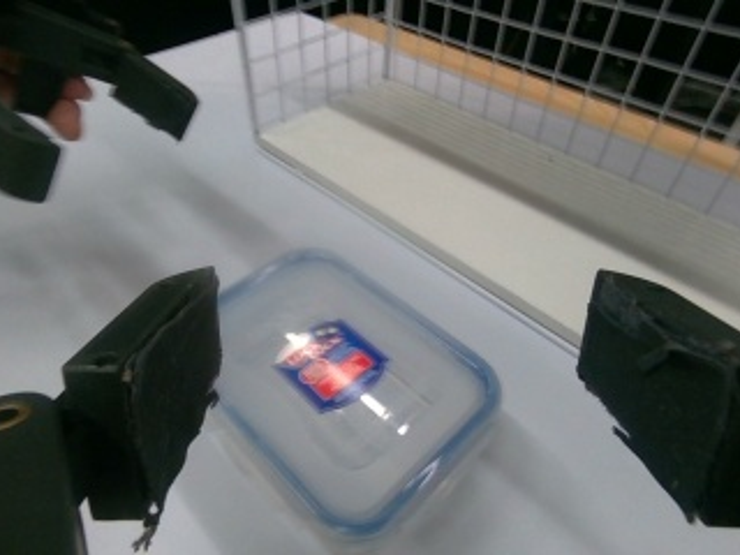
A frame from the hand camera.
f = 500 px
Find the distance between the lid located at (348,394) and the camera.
About 190 mm
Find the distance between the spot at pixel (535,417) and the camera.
About 245 mm
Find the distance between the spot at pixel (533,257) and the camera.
About 304 mm
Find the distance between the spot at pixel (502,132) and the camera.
About 407 mm
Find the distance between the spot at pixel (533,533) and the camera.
About 207 mm
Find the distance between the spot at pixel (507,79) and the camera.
About 437 mm
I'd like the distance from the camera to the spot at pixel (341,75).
About 465 mm
